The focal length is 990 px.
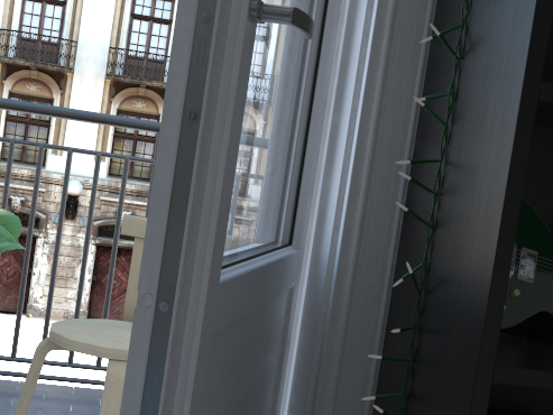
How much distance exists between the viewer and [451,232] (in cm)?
117

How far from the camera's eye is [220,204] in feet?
3.04

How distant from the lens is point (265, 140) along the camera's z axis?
45.8 inches

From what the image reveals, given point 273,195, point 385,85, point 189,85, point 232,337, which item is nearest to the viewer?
point 189,85

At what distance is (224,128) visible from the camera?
0.92 metres

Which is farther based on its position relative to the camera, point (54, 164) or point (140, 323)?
point (54, 164)

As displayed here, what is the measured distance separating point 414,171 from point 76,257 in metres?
22.6

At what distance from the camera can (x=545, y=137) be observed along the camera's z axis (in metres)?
1.39

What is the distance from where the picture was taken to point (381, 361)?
4.49 feet

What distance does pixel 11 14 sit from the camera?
22877 mm

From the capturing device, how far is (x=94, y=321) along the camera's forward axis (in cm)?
263

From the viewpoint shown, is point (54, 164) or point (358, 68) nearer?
point (358, 68)

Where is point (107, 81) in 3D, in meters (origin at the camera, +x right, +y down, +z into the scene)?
(-3.93, -2.93, 23.29)

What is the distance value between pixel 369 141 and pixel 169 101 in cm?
47

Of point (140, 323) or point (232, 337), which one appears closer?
point (140, 323)

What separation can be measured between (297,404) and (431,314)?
1.13 ft

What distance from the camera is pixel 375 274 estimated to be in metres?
1.39

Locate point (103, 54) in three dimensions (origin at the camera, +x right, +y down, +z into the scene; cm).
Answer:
(-399, -354, 2319)

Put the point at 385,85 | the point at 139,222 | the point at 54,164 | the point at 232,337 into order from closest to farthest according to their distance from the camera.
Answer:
the point at 232,337, the point at 385,85, the point at 139,222, the point at 54,164

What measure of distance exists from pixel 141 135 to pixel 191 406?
2303 centimetres

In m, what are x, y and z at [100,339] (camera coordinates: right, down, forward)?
(-0.42, 0.32, 2.41)

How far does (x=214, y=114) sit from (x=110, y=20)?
75.3 ft

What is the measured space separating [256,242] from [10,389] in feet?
8.19
